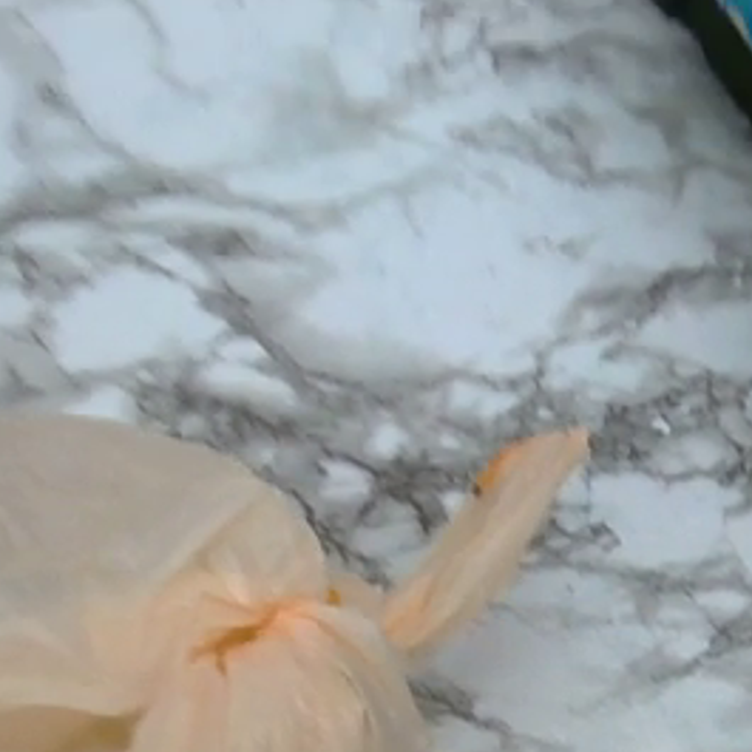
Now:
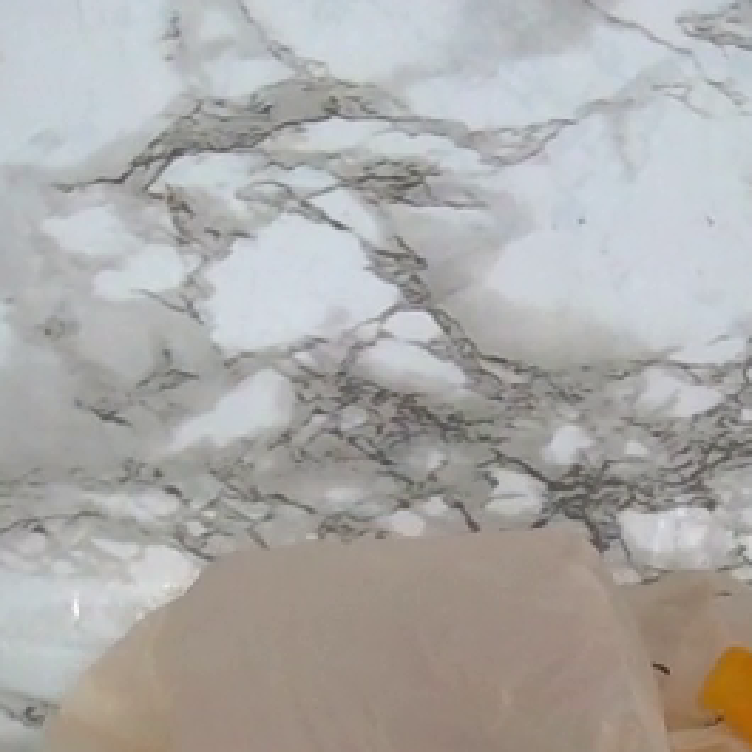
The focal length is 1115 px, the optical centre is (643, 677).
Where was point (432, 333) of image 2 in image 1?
[259, 355]
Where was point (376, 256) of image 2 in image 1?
[205, 297]
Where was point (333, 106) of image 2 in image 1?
[161, 187]
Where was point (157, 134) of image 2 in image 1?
[3, 205]
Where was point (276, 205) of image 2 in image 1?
[113, 259]
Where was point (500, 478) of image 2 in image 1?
[330, 469]
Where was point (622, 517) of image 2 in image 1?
[444, 498]
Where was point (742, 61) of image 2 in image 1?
[501, 159]
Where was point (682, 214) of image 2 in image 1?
[467, 265]
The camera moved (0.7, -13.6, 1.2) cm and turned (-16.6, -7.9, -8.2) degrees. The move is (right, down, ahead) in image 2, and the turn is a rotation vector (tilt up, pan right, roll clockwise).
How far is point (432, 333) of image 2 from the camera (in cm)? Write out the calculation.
Same point in image 1: (259, 355)
Lens distortion: small
Corrected for the turn = (259, 355) rotated by (16.6, 7.9, 8.2) degrees = (461, -67)
Parallax in y = -67 - 333 = -400 px
Pixels from centre = -67 - 677 = -744 px
Depth = (focal length × move down - pixels from centre × move ahead) / parallax = (1115 × (-13.6) - (-744) × 1.2) / (-400) = (-15164 - (-892.8)) / (-400) = -14271.2 / (-400) = 35.7 cm
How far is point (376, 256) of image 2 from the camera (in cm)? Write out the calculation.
Same point in image 1: (205, 297)
Lens distortion: small
Corrected for the turn = (205, 297) rotated by (16.6, 7.9, 8.2) degrees = (408, -146)
Parallax in y = -146 - 256 = -402 px
Pixels from centre = -146 - 677 = -823 px
Depth = (focal length × move down - pixels from centre × move ahead) / parallax = (1115 × (-13.6) - (-823) × 1.2) / (-402) = (-15164 - (-987.6)) / (-402) = -14176.4 / (-402) = 35.3 cm
